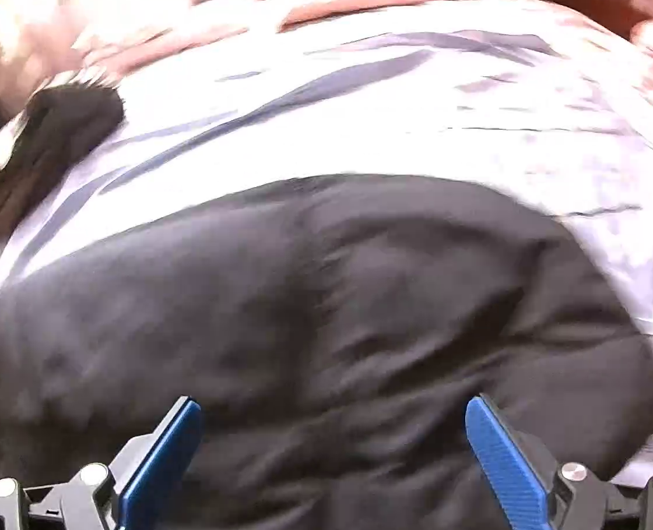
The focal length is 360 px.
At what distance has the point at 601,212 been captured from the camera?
0.348m

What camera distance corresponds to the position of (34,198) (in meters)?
0.567

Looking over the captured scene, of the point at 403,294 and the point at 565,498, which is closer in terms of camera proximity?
the point at 565,498

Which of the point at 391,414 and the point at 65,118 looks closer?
the point at 391,414

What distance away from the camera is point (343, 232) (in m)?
0.184

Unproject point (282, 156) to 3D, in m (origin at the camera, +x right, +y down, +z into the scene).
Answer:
(-0.061, -0.150, 0.479)

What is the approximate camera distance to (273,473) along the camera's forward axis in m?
0.124

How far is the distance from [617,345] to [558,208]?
0.304 m

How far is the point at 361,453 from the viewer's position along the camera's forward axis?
0.412 feet

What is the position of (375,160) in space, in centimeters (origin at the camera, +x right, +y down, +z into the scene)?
(6.2, -13.6, 44.6)

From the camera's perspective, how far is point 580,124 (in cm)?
45.9

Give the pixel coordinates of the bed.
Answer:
(457, 96)

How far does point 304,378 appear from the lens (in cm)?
14.7

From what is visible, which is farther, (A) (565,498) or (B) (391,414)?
(B) (391,414)

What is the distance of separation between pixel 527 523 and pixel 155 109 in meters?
0.859

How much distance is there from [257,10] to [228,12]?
10.1 centimetres

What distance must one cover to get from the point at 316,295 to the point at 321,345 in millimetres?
25

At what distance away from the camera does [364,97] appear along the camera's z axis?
554 millimetres
